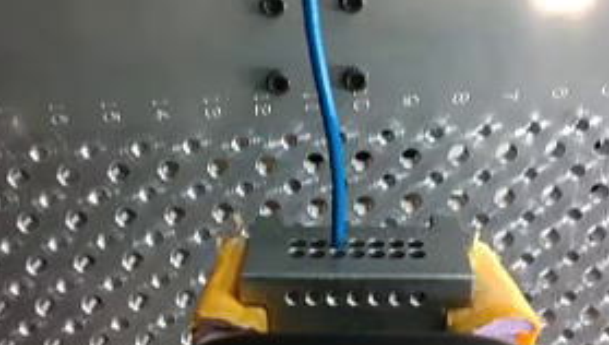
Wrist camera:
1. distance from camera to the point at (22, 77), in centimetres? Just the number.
26.3
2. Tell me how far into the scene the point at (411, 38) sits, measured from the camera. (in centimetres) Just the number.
25.5
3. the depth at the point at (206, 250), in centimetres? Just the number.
28.5
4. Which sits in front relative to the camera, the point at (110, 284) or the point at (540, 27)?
point at (540, 27)
